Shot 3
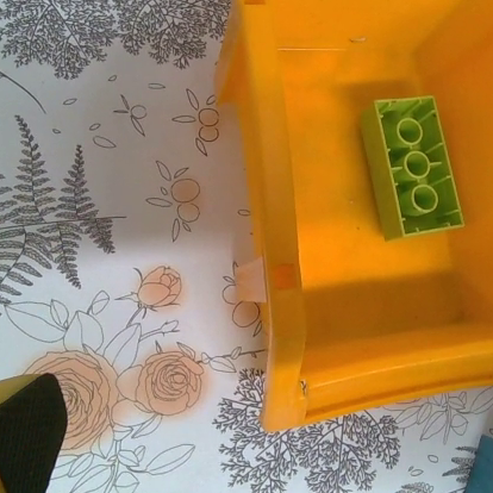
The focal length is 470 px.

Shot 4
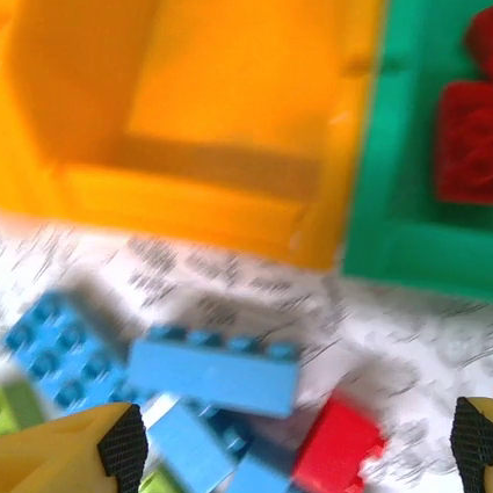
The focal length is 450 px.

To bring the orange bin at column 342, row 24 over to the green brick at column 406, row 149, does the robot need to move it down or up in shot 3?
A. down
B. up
A
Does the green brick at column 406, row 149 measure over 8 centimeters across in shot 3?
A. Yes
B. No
B
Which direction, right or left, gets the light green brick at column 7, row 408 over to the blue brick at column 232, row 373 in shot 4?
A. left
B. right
B
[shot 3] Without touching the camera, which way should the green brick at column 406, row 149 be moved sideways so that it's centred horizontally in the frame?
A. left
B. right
A
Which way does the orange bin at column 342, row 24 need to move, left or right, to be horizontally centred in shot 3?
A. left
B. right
A
